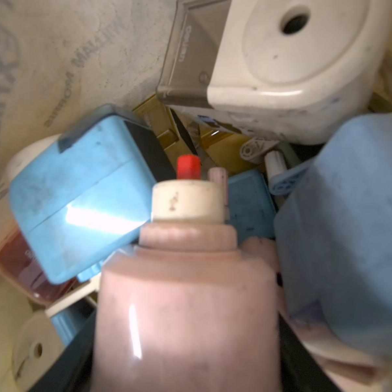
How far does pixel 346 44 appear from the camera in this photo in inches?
2.76

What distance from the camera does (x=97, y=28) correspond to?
107mm

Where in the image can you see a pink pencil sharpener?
(186, 305)

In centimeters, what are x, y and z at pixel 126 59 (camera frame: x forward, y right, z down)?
(13.0, -4.3, -7.9)

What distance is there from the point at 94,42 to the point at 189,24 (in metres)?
0.052

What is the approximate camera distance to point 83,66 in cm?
11.6

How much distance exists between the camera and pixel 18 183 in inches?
4.08

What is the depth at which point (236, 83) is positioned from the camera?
8.7 centimetres

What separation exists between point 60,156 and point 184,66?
0.236 ft

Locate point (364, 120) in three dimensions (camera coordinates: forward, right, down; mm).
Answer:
(78, 56, -24)

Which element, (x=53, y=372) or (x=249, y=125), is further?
(x=249, y=125)

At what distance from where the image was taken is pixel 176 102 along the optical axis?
0.107 m

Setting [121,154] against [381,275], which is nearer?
[381,275]

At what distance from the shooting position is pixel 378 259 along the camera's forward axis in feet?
0.225

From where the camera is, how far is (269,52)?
81 mm

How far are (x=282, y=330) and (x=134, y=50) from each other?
0.151m

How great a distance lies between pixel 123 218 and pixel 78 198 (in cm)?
2.4
